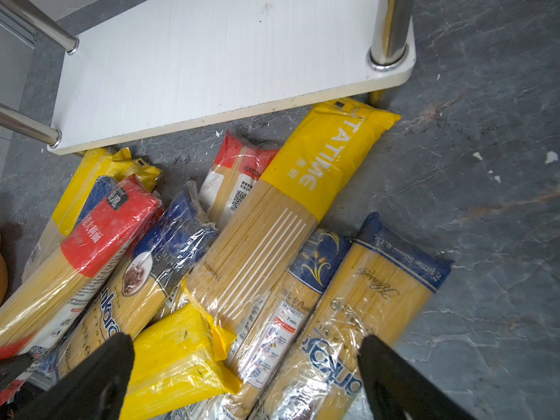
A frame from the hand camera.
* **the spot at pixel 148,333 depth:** 25cm
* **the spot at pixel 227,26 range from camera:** 27cm
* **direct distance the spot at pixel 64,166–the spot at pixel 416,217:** 58cm
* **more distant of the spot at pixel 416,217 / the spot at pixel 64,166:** The spot at pixel 64,166
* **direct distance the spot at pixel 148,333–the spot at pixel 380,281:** 25cm
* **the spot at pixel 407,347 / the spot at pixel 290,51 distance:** 29cm
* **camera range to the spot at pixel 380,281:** 22cm
